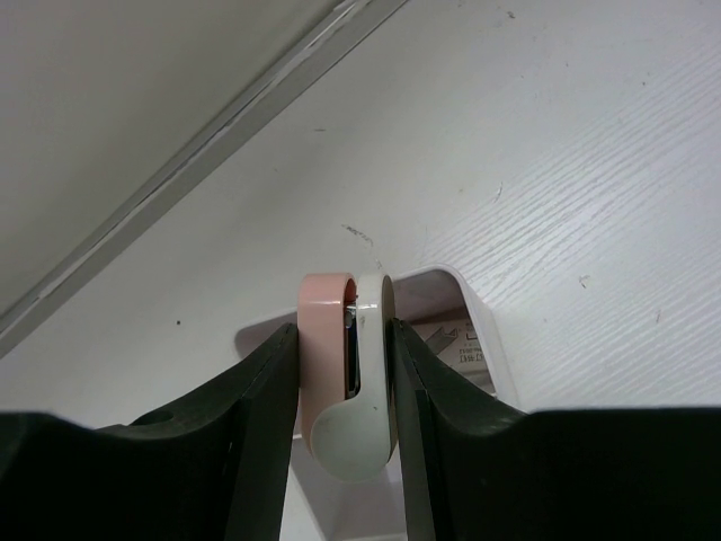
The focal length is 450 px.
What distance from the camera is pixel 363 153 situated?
0.32 m

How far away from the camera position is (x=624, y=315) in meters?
0.25

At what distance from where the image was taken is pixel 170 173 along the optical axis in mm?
387

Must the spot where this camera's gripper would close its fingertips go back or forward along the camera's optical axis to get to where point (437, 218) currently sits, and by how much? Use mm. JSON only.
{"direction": "forward", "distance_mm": 143}

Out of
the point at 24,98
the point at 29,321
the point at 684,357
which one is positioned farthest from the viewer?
the point at 29,321

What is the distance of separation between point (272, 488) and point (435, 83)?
281 mm

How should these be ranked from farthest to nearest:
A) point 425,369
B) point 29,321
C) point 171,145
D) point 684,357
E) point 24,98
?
point 29,321
point 171,145
point 24,98
point 684,357
point 425,369

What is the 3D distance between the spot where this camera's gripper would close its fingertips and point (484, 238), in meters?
0.16

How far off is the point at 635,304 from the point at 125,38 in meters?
0.36

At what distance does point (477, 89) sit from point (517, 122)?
36 mm

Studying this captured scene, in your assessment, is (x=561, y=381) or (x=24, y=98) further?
(x=24, y=98)

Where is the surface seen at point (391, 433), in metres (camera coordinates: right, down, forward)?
(0.009, 0.050, 0.140)

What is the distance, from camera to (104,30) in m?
0.28

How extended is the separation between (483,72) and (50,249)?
0.41 m

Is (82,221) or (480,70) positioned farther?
(82,221)

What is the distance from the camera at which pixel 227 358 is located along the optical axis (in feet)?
1.10

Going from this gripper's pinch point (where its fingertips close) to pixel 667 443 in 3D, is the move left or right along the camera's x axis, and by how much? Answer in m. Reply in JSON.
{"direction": "right", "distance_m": 0.027}

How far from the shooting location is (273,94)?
1.169 ft

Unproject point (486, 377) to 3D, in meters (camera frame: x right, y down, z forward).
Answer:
(0.070, 0.059, 0.253)

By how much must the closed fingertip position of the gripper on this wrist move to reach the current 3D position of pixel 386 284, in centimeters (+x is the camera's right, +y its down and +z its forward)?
(1.3, -1.6, 0.3)

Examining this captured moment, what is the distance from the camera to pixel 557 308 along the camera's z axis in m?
0.26

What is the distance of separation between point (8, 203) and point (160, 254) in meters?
0.12

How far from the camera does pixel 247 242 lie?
34.2 cm

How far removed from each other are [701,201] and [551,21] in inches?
5.67

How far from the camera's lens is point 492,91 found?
29.0 cm

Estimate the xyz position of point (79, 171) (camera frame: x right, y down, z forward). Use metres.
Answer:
(-0.231, -0.083, 0.359)

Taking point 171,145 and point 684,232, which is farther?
point 171,145
